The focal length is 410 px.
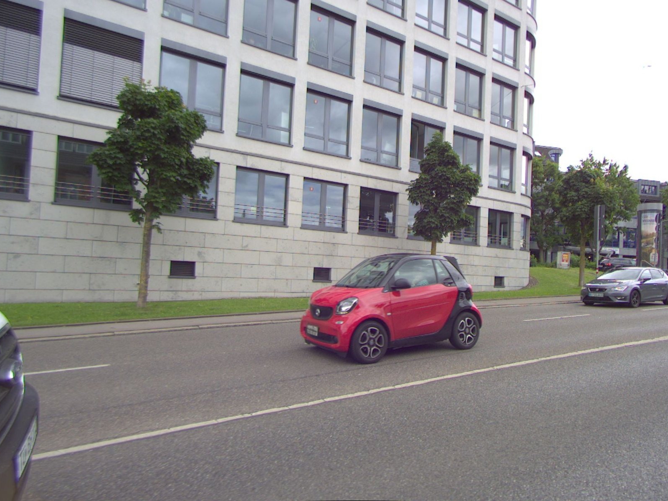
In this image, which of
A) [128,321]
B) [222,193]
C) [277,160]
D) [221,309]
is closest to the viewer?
[128,321]

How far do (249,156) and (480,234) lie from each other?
502 inches

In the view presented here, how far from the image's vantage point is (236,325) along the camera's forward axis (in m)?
9.73

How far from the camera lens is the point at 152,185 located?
11838 mm

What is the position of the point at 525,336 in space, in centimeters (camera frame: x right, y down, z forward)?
(356, 153, 743)

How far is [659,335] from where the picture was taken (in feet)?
24.3

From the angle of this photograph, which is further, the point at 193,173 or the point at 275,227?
the point at 275,227

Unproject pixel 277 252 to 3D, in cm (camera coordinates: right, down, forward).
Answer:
(-220, 7, 1627)

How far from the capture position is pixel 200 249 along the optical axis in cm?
1494

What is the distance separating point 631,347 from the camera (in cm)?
628

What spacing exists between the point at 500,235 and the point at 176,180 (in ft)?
69.4

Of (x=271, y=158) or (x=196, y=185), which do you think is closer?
(x=196, y=185)

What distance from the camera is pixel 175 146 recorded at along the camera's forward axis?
1155cm

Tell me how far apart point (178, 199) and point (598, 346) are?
435 inches

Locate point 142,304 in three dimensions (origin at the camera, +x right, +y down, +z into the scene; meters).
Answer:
(-5.35, 1.46, 11.89)

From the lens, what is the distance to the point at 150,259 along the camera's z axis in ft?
46.5

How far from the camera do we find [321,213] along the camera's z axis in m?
17.4

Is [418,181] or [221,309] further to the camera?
[418,181]

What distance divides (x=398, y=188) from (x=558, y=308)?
892 centimetres

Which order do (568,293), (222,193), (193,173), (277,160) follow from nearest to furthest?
(193,173), (222,193), (277,160), (568,293)

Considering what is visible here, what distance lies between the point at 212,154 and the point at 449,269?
11049 mm

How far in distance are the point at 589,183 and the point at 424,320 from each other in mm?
18947

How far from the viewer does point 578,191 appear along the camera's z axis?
21205mm
